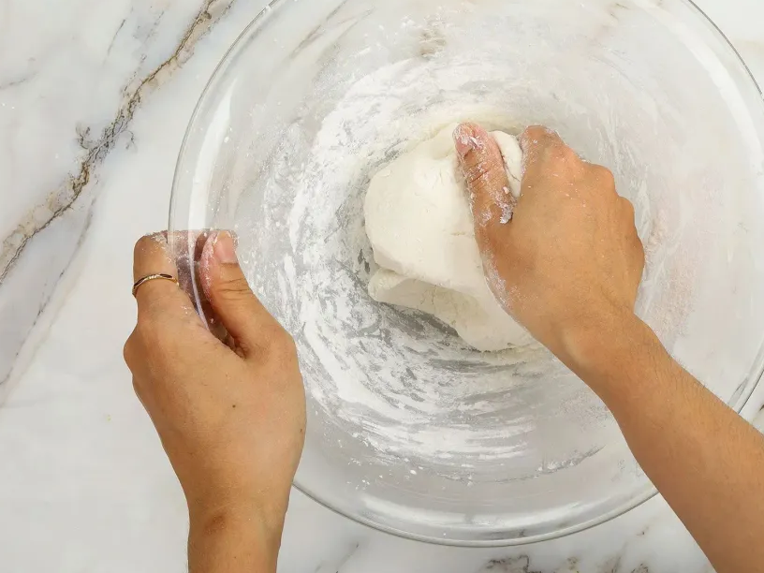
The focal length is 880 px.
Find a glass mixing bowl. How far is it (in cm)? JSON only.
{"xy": [504, 74], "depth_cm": 43.8}
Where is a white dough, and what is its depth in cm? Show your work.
Pixel: (436, 242)
Edge pixels: (410, 151), (473, 346)
Span in the image = sqrt((473 - 410)^2 + (346 - 151)^2) = 205 px
Actual span: about 10.1 cm
Distance = focal length * actual span / span in the image = 880 * 10.1 / 205 = 43.4 cm
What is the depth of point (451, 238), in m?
0.43
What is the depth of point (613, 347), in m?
0.38
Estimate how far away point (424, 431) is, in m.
0.43
